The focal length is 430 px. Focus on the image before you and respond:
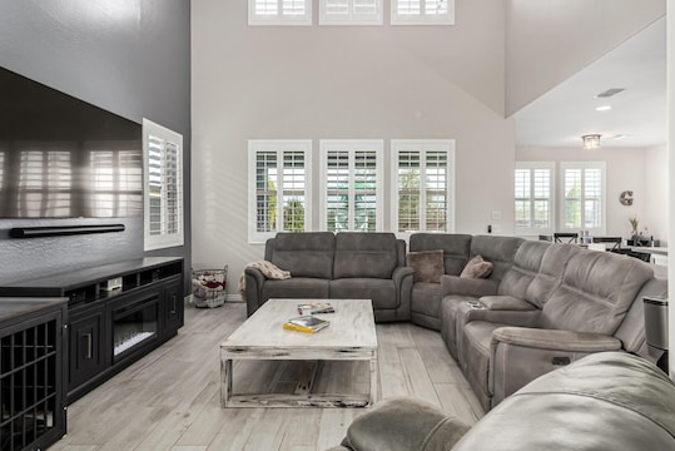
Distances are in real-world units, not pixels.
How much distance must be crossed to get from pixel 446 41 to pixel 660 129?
3847 millimetres

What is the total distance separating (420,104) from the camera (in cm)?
601

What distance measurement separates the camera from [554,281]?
3065mm

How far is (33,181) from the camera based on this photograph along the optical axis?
3.02 meters

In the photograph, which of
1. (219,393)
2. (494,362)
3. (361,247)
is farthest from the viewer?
(361,247)

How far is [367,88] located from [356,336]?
13.7 feet

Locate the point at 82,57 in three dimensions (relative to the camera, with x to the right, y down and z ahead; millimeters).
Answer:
(-2189, -1449, 3735)

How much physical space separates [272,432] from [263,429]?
0.24 ft

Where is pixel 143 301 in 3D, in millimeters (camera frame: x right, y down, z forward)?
(-1616, 630, 3653)

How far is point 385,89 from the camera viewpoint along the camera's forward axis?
6.02 meters

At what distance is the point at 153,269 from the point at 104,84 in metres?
1.79

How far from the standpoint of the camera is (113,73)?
4.19 meters

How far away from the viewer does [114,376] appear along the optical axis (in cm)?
329

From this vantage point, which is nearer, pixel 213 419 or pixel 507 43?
pixel 213 419

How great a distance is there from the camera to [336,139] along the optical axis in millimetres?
6080

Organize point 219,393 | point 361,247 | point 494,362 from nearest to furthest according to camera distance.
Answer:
1. point 494,362
2. point 219,393
3. point 361,247

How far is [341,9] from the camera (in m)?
6.01

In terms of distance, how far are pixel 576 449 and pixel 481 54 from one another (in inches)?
248

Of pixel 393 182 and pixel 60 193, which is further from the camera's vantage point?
pixel 393 182

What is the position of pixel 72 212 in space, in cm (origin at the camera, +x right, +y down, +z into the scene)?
(-205, -10, 339)

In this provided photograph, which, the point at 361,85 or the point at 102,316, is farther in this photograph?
the point at 361,85

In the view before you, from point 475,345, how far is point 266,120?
4473 mm

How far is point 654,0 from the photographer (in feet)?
9.06
